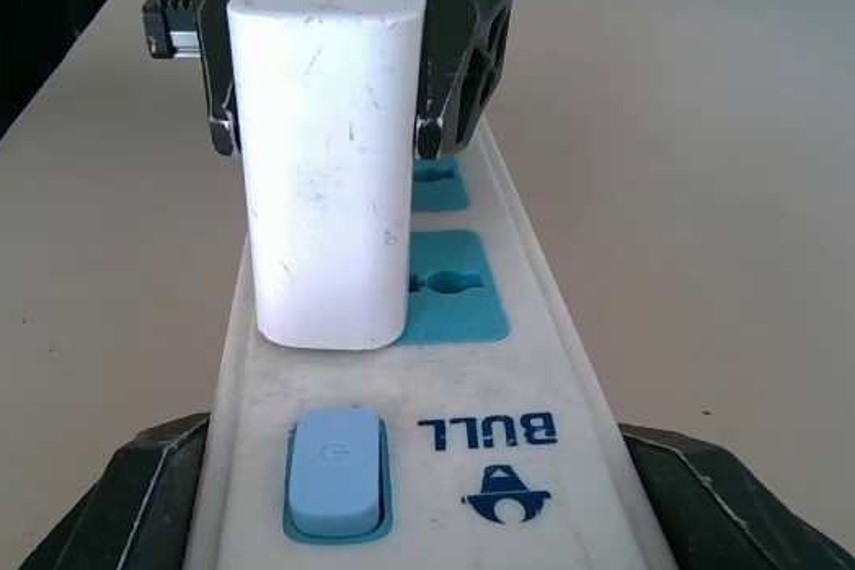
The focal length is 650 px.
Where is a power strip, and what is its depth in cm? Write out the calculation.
Location: (493, 472)
Opposite edges: (185, 568), (601, 391)
Size in pixels = √((601 - 185)² + (568 - 391)²) = 452 px
Real size ≈ 5.9 cm
Depth = focal length · real size / size in pixels = 650 · 5.9 / 452 = 8.5 cm
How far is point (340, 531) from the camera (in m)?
0.073
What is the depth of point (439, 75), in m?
0.093
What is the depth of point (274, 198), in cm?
8.4
